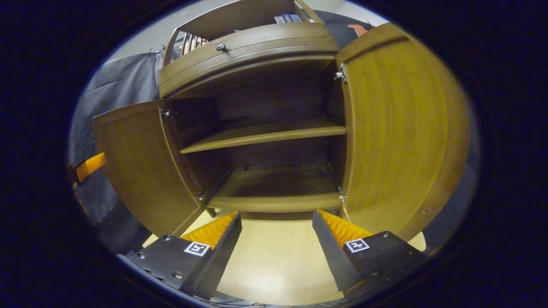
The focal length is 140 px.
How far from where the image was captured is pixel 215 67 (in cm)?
12.3

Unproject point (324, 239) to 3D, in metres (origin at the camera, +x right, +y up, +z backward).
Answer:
(0.041, -0.077, -0.089)

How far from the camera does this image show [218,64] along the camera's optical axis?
121 millimetres

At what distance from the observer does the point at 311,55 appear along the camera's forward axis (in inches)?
4.43

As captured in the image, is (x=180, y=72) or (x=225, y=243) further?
(x=180, y=72)

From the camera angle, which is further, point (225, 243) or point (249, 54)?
point (249, 54)

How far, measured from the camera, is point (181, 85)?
0.439ft

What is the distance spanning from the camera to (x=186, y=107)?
0.682 ft

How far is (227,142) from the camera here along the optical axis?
0.18 meters

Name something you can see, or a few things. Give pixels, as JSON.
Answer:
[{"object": "pale tabletop", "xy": [274, 256]}, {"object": "shoe cabinet", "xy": [265, 128]}]

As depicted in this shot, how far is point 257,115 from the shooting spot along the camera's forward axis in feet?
1.05

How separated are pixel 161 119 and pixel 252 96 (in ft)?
0.71

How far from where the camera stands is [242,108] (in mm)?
313

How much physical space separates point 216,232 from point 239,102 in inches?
12.35

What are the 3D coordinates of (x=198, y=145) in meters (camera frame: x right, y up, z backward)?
(-0.127, 0.022, -0.203)

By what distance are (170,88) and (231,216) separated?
216 millimetres

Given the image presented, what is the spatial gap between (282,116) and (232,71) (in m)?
0.20
